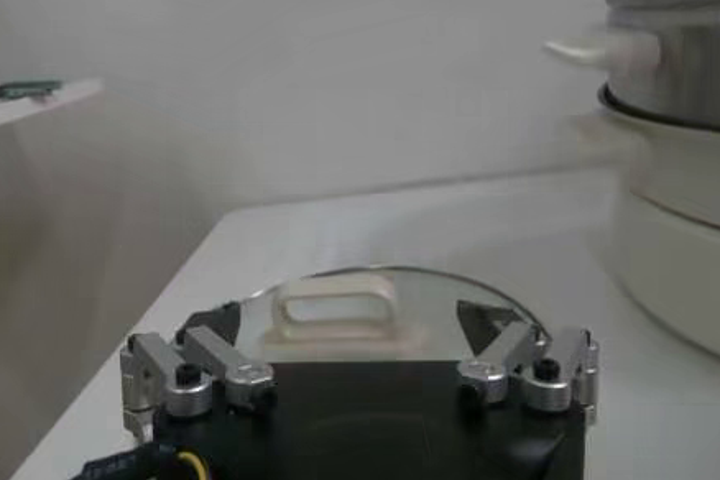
**Question:** What's the depth to the cream handle at (615, 50)?
**Answer:** 311 mm

**Question:** How much does the cream handle at (615, 50) measure along its longest side?
**Answer:** 64 mm

